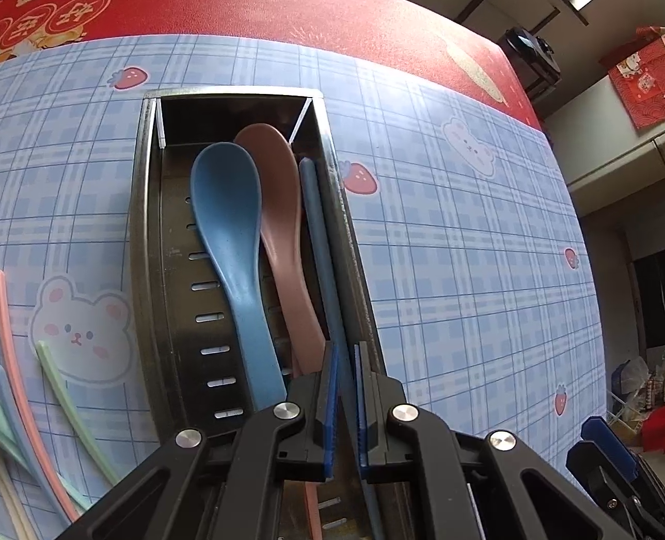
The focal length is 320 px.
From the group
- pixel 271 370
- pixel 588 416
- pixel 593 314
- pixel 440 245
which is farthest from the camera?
pixel 593 314

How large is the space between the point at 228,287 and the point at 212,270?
2.0cm

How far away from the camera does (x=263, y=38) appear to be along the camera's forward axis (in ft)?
0.68

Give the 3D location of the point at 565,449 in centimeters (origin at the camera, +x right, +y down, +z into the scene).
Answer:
(22.8, 18.0, 21.3)

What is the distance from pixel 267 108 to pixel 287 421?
0.15m

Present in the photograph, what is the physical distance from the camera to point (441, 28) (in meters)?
0.33

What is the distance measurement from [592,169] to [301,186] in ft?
5.34

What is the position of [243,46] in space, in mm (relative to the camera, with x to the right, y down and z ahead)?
(-72, -176, 198)

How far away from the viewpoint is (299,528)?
128mm

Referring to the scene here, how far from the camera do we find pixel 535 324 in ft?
0.75

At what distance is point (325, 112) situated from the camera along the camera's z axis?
15.5 cm

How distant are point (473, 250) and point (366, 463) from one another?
7.58 inches

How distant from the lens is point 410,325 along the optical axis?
0.18m

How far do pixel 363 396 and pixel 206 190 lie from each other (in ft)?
0.39

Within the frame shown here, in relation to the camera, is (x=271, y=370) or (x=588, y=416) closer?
(x=271, y=370)

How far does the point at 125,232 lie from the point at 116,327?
4.9cm

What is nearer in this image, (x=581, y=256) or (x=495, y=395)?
(x=495, y=395)

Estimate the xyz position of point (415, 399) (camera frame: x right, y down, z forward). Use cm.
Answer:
(4.9, 7.7, 17.3)

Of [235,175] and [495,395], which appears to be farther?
[495,395]

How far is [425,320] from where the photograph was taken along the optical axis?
0.622ft

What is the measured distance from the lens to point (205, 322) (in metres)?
0.14

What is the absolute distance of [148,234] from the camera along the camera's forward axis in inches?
4.37

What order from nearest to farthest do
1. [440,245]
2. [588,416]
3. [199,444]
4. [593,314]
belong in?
[199,444] → [440,245] → [588,416] → [593,314]
